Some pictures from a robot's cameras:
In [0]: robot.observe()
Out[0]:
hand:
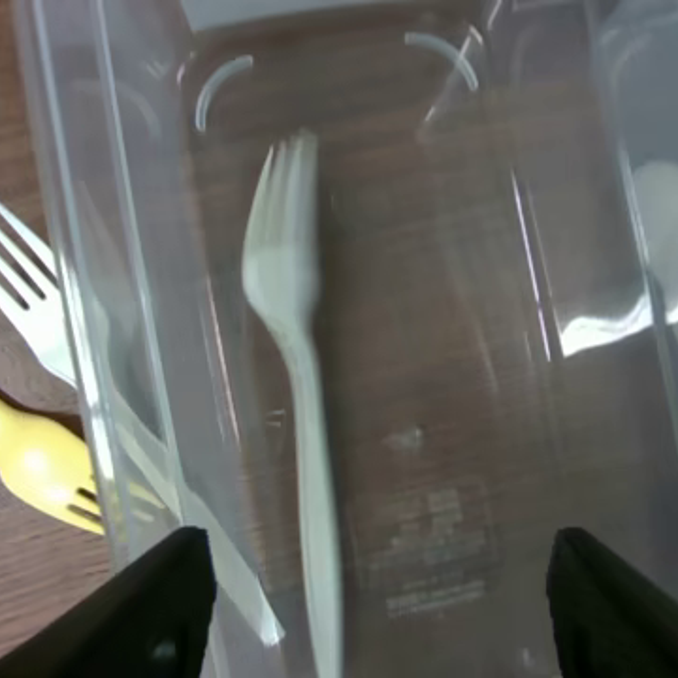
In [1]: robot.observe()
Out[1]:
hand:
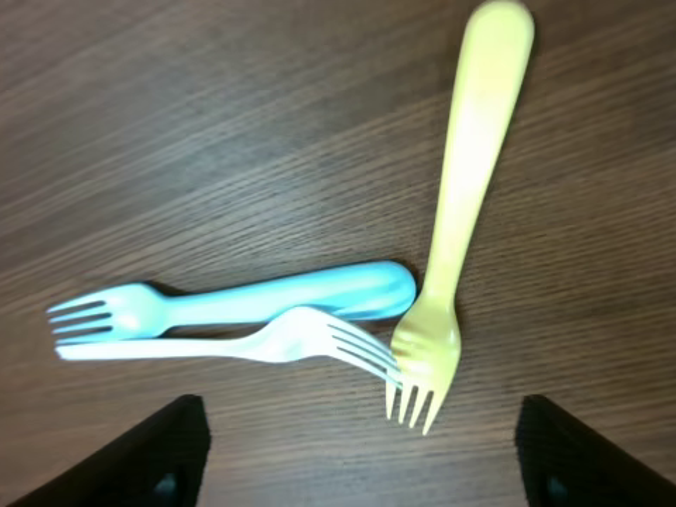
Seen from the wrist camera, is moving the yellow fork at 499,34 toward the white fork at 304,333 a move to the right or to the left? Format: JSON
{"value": "left"}
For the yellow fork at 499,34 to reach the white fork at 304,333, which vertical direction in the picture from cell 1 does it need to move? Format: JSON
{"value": "down"}
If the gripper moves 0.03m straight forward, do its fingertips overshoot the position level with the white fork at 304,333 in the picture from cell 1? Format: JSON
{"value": false}
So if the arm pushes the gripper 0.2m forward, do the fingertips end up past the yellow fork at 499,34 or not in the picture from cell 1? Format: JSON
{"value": true}
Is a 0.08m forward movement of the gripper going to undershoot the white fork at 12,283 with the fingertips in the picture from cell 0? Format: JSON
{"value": true}
